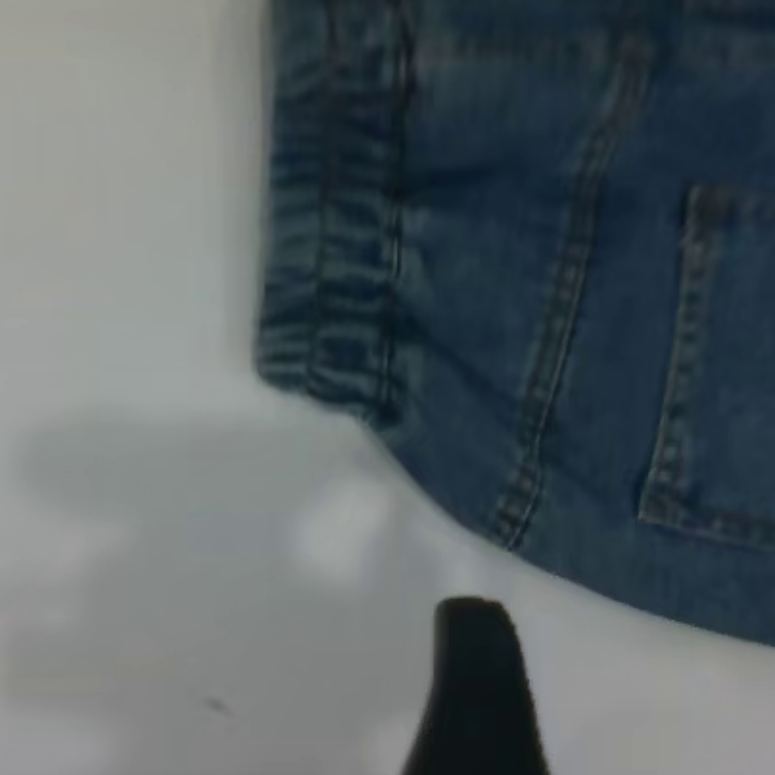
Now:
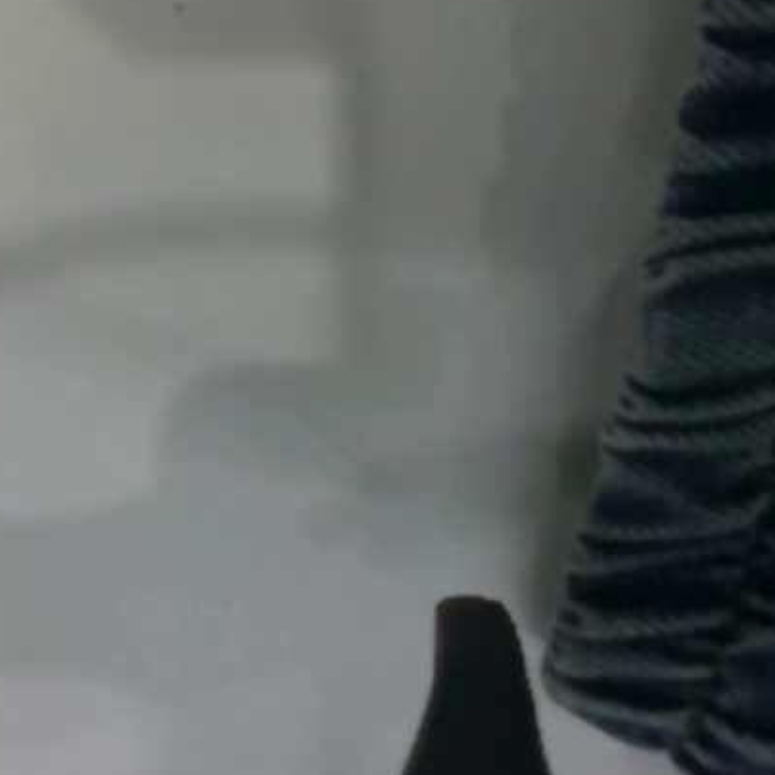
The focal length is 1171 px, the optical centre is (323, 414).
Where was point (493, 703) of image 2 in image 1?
on the gripper
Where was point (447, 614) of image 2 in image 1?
on the gripper
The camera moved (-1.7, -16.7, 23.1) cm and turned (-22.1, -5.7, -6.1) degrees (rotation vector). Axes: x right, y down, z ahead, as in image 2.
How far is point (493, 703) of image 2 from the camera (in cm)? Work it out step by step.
In image 1: it moves with the camera, so can't triangulate
Depth by eye ≈ 10.2 cm
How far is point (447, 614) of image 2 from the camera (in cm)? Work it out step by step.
In image 1: it moves with the camera, so can't triangulate
Depth by eye ≈ 11.9 cm
